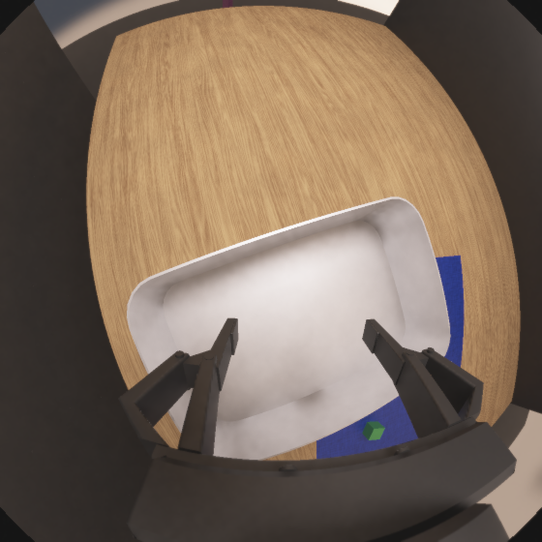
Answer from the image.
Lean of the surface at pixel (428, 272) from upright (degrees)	0 deg
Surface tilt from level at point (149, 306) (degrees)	90 deg
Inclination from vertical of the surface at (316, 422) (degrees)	0 deg
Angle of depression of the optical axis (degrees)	82 deg
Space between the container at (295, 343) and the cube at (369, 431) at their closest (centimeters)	10cm
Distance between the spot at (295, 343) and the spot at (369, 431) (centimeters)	20cm
